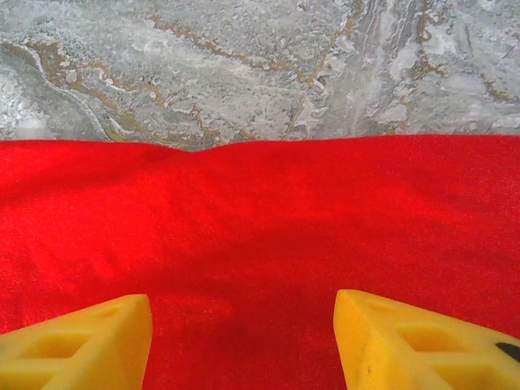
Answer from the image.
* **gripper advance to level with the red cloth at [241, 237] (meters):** 0.031
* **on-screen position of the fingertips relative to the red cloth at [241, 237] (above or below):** below
